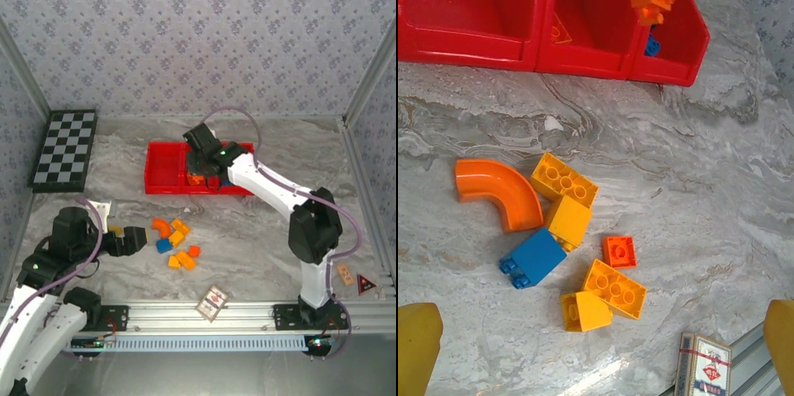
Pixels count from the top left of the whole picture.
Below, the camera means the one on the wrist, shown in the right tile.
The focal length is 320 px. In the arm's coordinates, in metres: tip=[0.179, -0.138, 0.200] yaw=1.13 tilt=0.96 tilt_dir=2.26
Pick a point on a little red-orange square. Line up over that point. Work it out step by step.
Little red-orange square: pixel (619, 251)
Spot straight below the gripper: (471, 325)
Gap right in the picture ≈ 0.131 m
Gap up in the picture ≈ 0.072 m
Picture right, in the arm's axes = (cos(yaw), sin(yaw)) = (cos(1.13), sin(1.13)) = (0.427, 0.904)
Picture up, in the arm's axes = (-sin(yaw), cos(yaw)) = (-0.904, 0.427)
Move = gap right * picture right + gap up * picture up = 0.131 * (0.427, 0.904) + 0.072 * (-0.904, 0.427) = (-0.009, 0.149) m
New position = tip + move = (0.179, -0.138) + (-0.009, 0.149) = (0.170, 0.011) m
Distance to move = sqrt((-0.009)^2 + 0.149^2) = 0.149 m
Lined up already (within 0.02 m)? 0.149 >= 0.02, so no
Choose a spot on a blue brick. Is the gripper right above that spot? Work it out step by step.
Blue brick: pixel (535, 258)
Spot straight below the gripper: (471, 325)
Gap right in the picture ≈ 0.035 m
Gap up in the picture ≈ 0.050 m
Picture right, in the arm's axes = (cos(yaw), sin(yaw)) = (cos(1.13), sin(1.13)) = (0.427, 0.904)
Picture up, in the arm's axes = (-sin(yaw), cos(yaw)) = (-0.904, 0.427)
Move = gap right * picture right + gap up * picture up = 0.035 * (0.427, 0.904) + 0.050 * (-0.904, 0.427) = (-0.030, 0.053) m
New position = tip + move = (0.179, -0.138) + (-0.030, 0.053) = (0.149, -0.085) m
Distance to move = sqrt((-0.030)^2 + 0.053^2) = 0.061 m
Lined up (within 0.02 m)? 0.061 >= 0.02, so no
